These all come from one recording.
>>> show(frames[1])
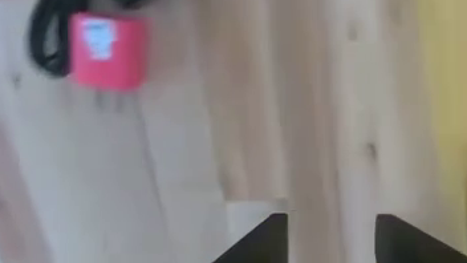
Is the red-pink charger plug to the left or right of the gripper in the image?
Left.

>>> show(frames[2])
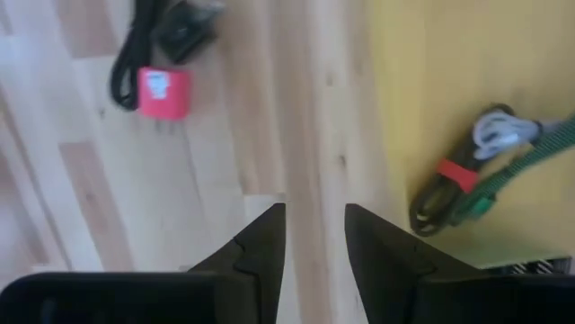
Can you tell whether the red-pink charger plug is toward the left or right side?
Left.

